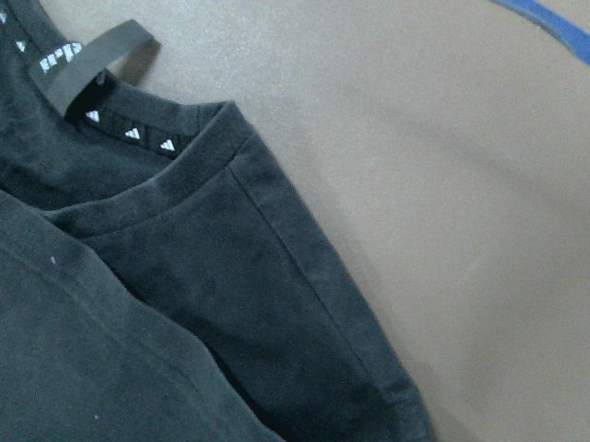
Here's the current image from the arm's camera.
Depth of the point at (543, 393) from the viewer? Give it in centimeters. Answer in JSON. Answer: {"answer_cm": 15.3}
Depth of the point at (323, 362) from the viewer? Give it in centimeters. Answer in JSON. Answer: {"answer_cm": 16.6}
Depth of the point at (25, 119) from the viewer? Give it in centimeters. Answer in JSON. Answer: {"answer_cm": 19.8}
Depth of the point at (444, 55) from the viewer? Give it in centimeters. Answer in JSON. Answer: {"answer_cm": 17.2}
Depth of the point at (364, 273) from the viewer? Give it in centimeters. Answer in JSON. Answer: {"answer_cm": 16.9}
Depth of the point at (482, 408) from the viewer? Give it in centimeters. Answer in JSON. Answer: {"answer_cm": 15.6}
